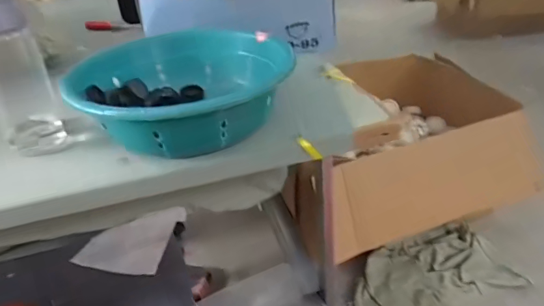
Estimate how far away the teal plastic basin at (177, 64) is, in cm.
53.1
